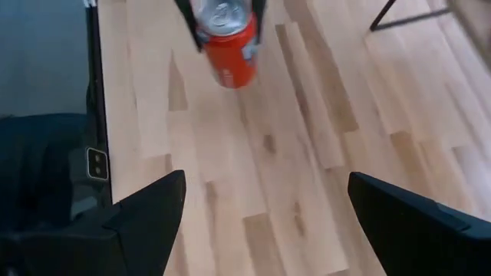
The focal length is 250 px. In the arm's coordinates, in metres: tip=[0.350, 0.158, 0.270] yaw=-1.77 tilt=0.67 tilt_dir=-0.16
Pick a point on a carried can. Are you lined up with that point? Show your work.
Carried can: at (229, 46)
Going straight down, the gripper lands at: (261, 206)
Error right in the image ≈ -0.035 m
Error up in the image ≈ 0.152 m
Image right, in the arm's axes = (cos(yaw), sin(yaw)) = (cos(-1.77), sin(-1.77)) = (-0.198, -0.980)
Image up, in the arm's axes = (-sin(yaw), cos(yaw)) = (0.980, -0.198)
Move = error right × image right + error up × image up = -0.035 × (-0.198, -0.980) + 0.152 × (0.980, -0.198) = (0.156, 0.004) m
New position = tip + move = (0.350, 0.158) + (0.156, 0.004) = (0.506, 0.162) m
Length of the move = √(0.156² + 0.004²) = 0.156 m
Lined up (within 0.02 m)? 0.156 ≥ 0.02, so no
